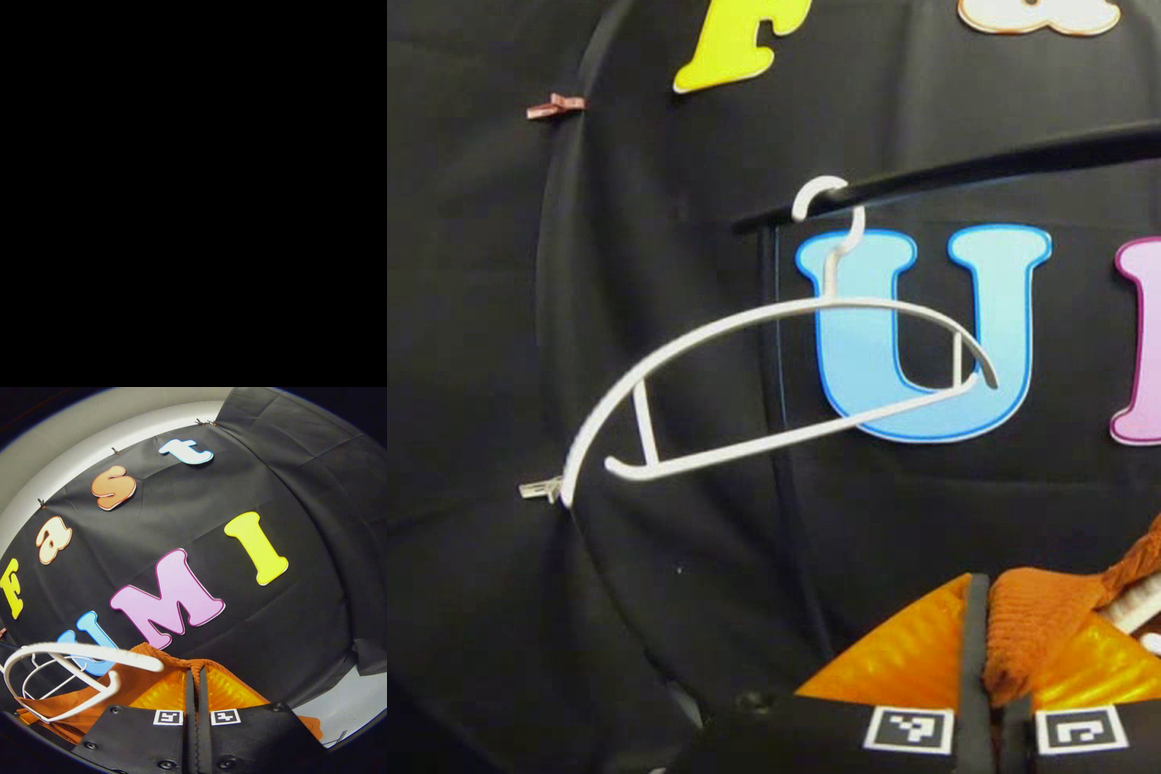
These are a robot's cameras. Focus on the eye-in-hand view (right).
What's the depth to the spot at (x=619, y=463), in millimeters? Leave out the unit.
281
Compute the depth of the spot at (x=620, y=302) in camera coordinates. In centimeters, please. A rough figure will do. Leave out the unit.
80
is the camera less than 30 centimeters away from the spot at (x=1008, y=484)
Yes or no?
no
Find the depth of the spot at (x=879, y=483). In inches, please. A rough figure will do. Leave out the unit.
27
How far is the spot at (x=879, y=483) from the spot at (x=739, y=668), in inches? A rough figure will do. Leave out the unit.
25
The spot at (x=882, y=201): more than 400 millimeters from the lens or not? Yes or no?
no
